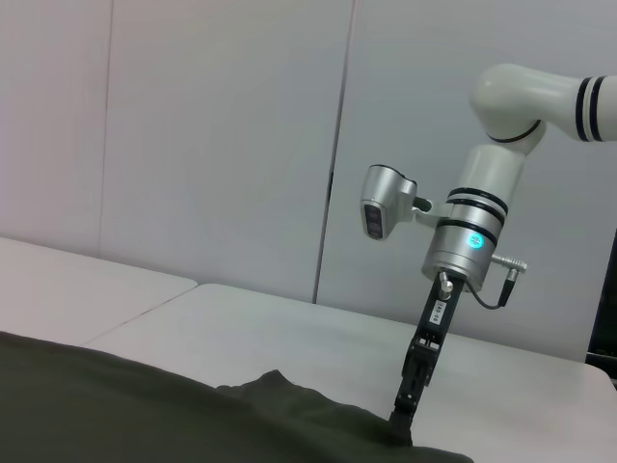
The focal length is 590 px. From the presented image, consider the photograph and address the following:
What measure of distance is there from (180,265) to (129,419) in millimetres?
472

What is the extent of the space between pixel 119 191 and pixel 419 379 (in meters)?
0.648

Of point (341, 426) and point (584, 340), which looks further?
point (584, 340)

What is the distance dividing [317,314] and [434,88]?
1.170ft

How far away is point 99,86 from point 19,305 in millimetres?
386

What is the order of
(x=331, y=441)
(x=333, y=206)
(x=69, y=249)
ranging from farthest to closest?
(x=69, y=249), (x=333, y=206), (x=331, y=441)

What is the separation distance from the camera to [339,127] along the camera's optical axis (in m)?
0.855

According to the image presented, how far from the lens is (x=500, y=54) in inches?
30.78

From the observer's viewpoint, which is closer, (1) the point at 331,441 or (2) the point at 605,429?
(1) the point at 331,441

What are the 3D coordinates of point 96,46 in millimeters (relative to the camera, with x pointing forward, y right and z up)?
(939, -324, 299)

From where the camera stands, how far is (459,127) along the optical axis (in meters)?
0.811

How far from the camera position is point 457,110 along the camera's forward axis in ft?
2.650

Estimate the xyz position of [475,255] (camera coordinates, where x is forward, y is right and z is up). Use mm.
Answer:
(529, 156, -18)

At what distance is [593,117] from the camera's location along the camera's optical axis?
512mm

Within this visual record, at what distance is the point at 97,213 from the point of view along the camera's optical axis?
98.9 centimetres

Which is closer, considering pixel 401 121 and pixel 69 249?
pixel 401 121

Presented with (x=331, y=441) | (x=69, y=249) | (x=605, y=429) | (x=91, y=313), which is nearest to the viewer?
(x=331, y=441)

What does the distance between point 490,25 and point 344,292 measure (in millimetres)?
422

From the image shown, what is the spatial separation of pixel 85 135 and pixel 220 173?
0.797 ft

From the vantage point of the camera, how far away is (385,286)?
87.3 cm

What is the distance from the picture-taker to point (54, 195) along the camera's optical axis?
1.005 metres

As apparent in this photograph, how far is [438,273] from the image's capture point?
53.4 cm

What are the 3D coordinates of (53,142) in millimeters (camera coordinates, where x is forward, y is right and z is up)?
(988, -414, 155)
